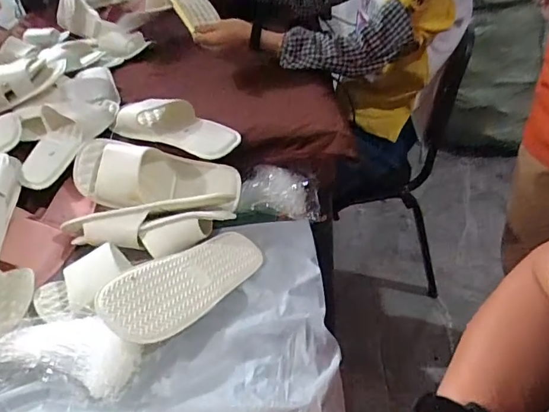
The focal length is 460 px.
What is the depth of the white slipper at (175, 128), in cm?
79.6
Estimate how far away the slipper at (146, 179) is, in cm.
74.5
